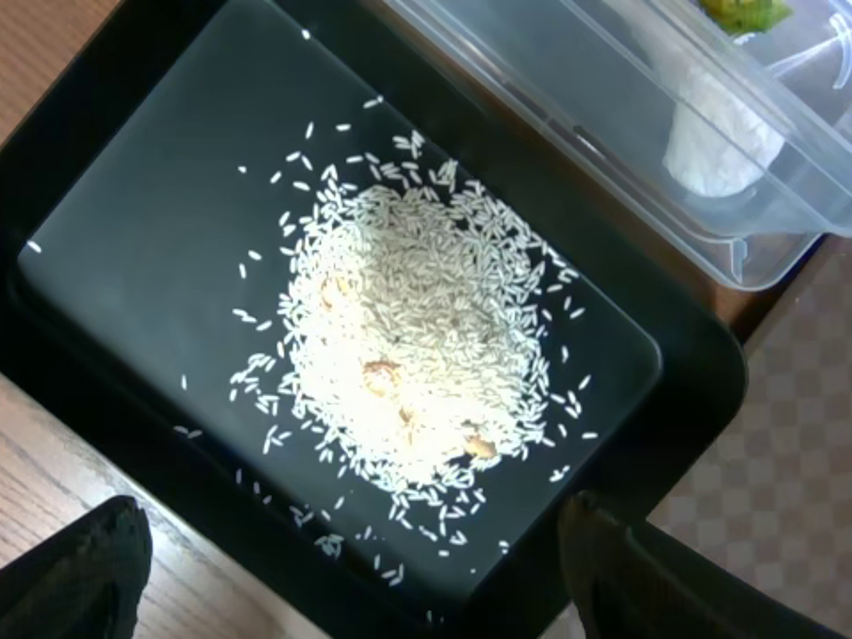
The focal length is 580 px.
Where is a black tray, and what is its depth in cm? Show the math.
Location: (84, 311)
Edge pixels: (179, 512), (498, 120)
Size in the image = √((498 − 179)² + (512 − 120)²) = 505 px
Real size ≈ 19.3 cm
Depth = focal length × real size ÷ size in the image = 580 × 19.3 ÷ 505 = 22.2 cm
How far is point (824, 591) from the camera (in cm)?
26.2
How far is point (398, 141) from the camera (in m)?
0.24
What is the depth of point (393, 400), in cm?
24.8
